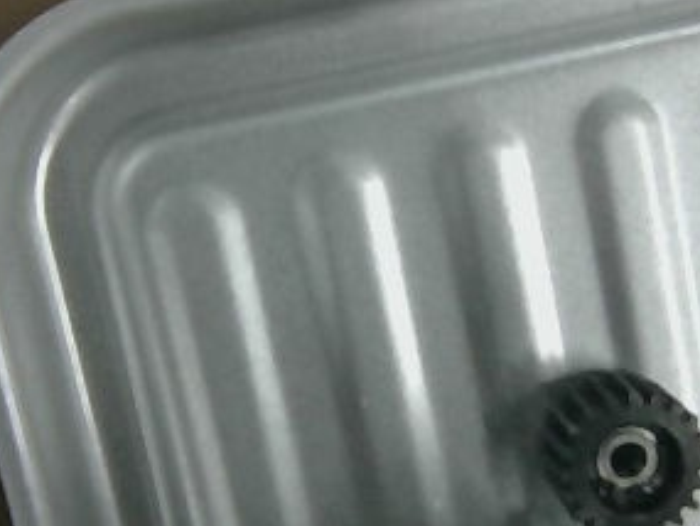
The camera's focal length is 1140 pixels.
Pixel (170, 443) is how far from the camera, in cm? 16.1 cm
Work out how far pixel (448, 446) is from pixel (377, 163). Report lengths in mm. 42 mm
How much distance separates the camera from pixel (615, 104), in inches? 6.2 in
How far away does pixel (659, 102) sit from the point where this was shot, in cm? 15.8 cm
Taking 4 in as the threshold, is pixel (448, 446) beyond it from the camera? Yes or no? yes
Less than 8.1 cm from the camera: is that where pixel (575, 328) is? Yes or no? no
